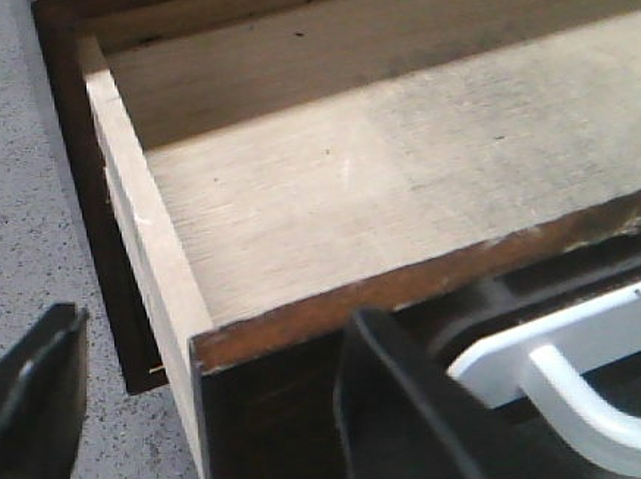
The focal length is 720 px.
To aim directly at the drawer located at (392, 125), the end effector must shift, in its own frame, down.
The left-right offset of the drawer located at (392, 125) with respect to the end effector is 7.7 cm right.
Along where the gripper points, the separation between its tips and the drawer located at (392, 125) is 18.8 cm.
